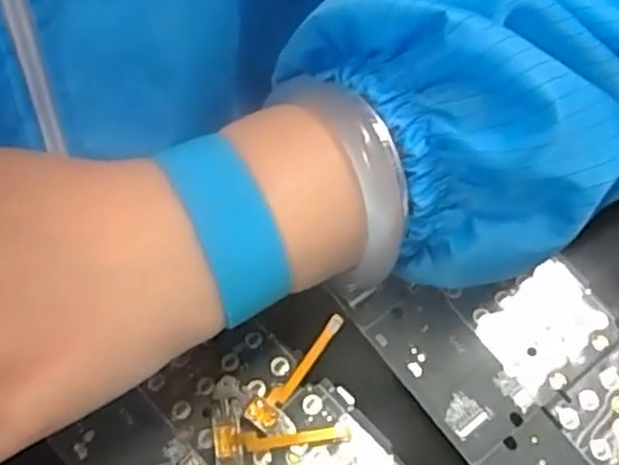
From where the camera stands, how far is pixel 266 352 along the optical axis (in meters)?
0.263

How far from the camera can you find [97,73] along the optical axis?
0.237 m

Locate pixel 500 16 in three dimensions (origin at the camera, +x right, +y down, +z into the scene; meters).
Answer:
(0.054, -0.061, 0.208)

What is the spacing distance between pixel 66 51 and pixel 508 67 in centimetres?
13.7

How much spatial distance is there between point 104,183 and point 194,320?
44 millimetres

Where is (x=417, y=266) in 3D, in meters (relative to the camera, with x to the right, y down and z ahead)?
(0.036, 0.011, 0.252)

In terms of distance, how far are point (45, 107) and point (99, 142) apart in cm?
2.1

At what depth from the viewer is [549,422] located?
0.258 metres

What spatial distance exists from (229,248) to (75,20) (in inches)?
3.51

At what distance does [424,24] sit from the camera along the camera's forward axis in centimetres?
20.7

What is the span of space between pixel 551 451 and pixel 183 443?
0.121 m

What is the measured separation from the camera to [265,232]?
205 millimetres

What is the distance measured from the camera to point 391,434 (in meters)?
0.254

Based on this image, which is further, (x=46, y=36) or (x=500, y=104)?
(x=46, y=36)

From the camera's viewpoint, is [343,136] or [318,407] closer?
[343,136]

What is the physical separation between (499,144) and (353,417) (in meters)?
0.106

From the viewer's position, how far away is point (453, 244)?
0.232m

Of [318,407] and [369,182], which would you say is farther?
[318,407]

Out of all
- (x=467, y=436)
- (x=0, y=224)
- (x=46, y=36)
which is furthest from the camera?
(x=467, y=436)

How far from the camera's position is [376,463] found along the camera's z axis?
0.250 meters

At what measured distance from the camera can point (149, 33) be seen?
9.04 inches

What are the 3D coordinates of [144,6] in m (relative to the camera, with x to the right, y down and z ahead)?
(-0.052, -0.070, 0.225)

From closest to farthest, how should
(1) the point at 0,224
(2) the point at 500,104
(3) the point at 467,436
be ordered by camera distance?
(1) the point at 0,224
(2) the point at 500,104
(3) the point at 467,436
